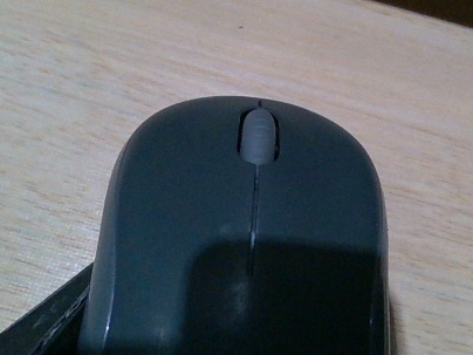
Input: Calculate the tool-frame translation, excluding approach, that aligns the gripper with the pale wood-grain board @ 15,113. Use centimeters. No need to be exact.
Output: left 7, up 2
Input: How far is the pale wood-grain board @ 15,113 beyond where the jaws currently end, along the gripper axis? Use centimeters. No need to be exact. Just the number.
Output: 3
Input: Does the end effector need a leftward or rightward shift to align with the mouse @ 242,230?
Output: left
